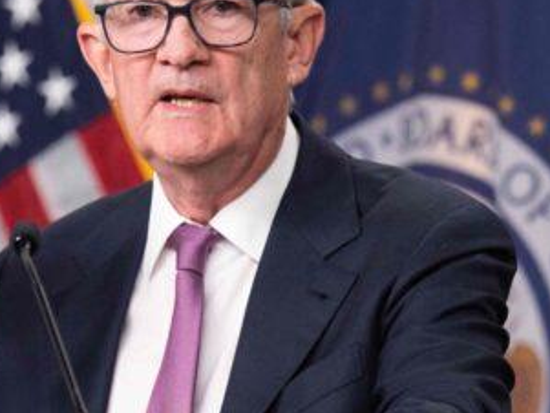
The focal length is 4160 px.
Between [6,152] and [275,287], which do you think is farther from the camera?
[6,152]

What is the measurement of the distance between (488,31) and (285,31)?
3.08 metres

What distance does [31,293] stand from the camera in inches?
214

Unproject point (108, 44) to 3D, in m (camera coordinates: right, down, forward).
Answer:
(-0.21, -0.21, 5.31)

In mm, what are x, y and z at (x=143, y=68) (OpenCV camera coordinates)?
(-167, -175, 5267)

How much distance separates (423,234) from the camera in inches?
199

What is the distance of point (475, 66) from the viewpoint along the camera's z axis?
8.52 metres

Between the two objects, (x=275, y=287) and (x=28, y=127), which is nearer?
(x=275, y=287)

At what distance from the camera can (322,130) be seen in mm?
8693

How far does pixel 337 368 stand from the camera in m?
4.83

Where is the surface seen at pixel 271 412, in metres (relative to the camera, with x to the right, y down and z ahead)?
(0.00, 0.24, 4.82)

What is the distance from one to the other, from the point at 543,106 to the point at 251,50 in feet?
10.3

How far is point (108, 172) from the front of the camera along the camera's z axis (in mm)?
9080

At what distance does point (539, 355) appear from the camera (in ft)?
27.1

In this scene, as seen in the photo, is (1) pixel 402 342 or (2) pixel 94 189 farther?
(2) pixel 94 189

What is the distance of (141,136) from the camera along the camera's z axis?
17.4 feet

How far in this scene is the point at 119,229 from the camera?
18.3 ft

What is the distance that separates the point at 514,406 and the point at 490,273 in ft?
10.7

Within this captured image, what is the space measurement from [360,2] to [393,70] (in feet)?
0.68

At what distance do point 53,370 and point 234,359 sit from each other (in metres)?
0.38

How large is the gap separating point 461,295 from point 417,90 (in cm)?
370
